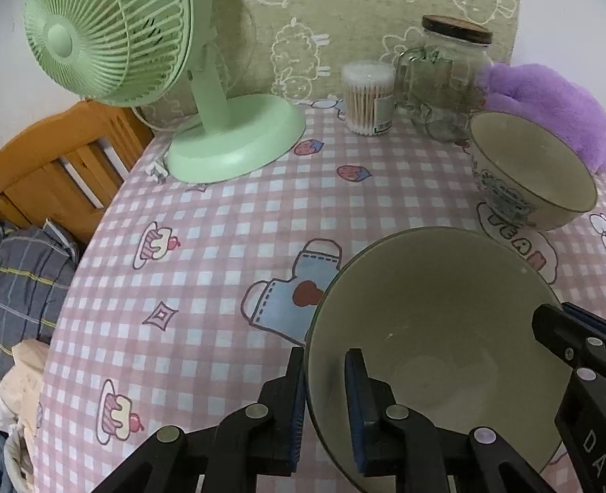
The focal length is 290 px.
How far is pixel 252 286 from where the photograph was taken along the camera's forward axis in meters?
0.21

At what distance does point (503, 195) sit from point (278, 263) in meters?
0.17

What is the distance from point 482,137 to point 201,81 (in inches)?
10.78

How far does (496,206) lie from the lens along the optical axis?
185 mm

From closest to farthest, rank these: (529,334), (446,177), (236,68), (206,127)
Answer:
(529,334)
(446,177)
(206,127)
(236,68)

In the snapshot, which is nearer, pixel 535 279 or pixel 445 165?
pixel 535 279

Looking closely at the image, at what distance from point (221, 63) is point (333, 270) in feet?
1.10

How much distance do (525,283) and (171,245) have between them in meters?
0.27

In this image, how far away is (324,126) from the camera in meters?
0.32

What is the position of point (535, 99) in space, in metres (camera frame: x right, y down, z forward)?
(0.266, -0.188, 0.227)

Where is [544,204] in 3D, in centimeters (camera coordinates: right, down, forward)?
(15.7, -3.4, 14.1)

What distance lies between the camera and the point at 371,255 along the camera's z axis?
13.1 centimetres

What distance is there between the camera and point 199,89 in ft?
0.87

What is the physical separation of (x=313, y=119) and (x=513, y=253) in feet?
0.94

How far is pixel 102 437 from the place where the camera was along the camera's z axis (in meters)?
0.15

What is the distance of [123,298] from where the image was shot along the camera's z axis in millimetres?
220

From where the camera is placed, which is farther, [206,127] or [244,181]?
[206,127]

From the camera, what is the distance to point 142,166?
0.34m

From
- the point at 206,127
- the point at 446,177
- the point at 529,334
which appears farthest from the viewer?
the point at 206,127

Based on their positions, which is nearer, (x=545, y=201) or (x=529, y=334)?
(x=529, y=334)

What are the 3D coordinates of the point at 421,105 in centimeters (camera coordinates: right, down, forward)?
(12.2, -15.3, 26.4)

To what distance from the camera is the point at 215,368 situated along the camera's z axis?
0.18 metres

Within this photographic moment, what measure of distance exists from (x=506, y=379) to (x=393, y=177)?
0.20m
